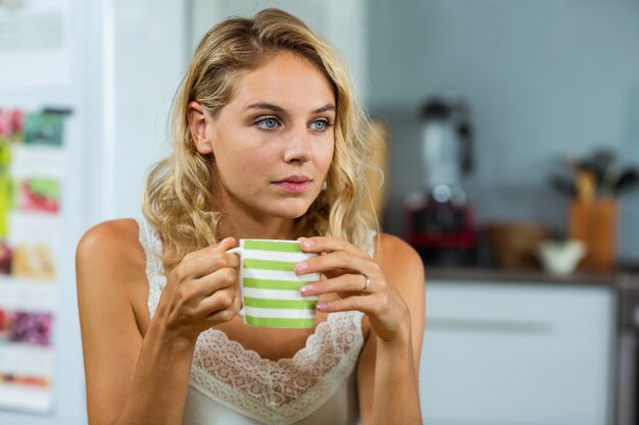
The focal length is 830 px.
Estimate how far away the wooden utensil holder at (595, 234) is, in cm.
317.4
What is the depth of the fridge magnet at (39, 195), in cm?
207.4
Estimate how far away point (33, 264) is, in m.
2.078
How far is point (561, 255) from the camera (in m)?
2.973
